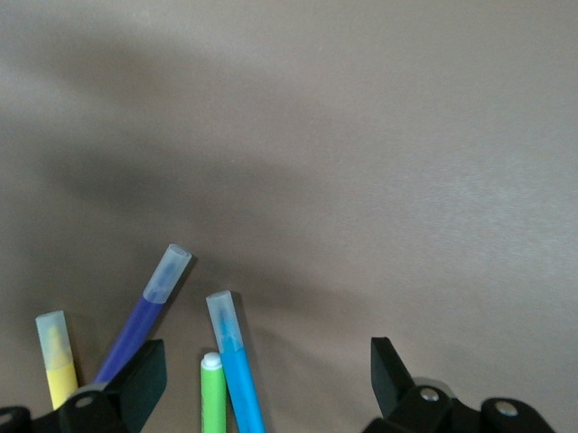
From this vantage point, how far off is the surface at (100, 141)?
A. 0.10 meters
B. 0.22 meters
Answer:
B. 0.22 meters
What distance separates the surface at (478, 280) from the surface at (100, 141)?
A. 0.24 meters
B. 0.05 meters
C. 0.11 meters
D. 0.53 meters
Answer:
A. 0.24 meters
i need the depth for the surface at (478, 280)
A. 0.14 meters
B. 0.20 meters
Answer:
B. 0.20 meters
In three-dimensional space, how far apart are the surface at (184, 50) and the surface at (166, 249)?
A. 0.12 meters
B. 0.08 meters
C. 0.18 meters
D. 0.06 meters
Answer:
A. 0.12 meters
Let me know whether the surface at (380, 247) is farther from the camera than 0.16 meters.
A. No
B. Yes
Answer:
B. Yes
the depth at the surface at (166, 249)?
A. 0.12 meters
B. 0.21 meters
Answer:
B. 0.21 meters
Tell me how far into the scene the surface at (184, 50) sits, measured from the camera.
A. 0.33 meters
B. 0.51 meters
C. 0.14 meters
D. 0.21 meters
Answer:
D. 0.21 meters
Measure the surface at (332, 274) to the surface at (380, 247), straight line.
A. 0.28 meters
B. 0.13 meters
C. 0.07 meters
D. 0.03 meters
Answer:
D. 0.03 meters
